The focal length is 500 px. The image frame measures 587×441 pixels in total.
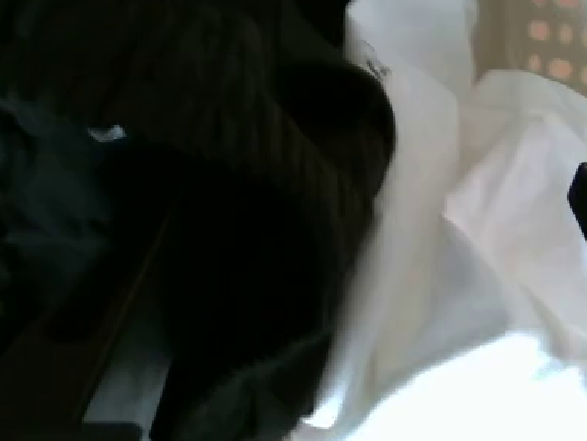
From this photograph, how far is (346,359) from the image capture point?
22.7 cm

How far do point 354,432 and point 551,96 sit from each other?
10.61 inches

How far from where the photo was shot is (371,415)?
0.705 ft

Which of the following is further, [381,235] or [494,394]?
[381,235]

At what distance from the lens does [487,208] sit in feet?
0.827

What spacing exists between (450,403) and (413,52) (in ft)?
0.975

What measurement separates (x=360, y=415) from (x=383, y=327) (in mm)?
40

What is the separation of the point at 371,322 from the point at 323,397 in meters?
0.039

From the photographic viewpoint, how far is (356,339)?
229 mm

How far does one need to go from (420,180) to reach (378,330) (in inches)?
3.79

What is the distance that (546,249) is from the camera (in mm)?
233

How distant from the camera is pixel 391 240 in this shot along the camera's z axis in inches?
9.88

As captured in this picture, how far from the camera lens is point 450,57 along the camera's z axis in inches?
16.36

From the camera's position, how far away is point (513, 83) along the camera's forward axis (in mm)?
355

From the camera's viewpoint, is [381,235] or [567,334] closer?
[567,334]

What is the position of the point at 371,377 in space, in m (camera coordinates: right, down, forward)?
(0.035, 0.070, 0.220)

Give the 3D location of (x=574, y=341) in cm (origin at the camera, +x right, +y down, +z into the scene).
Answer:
(12.4, 5.4, 20.7)

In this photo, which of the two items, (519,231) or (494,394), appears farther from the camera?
(519,231)

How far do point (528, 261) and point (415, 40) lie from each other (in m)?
0.253

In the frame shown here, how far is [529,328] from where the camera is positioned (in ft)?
0.676

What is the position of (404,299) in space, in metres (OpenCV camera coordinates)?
(0.053, 0.038, 0.232)
